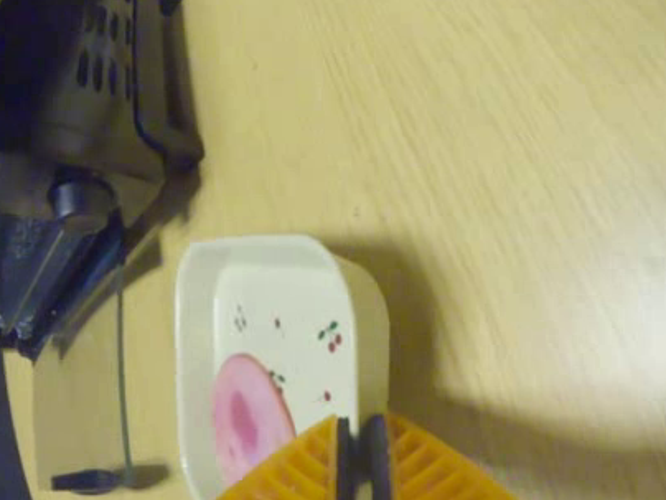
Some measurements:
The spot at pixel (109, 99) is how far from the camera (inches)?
10.7 in

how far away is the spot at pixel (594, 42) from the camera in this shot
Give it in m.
0.138 m

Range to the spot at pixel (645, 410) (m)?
0.120 m

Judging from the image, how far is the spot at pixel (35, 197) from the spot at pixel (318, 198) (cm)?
16.0 cm

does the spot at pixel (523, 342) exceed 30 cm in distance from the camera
nope

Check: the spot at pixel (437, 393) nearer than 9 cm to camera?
nope

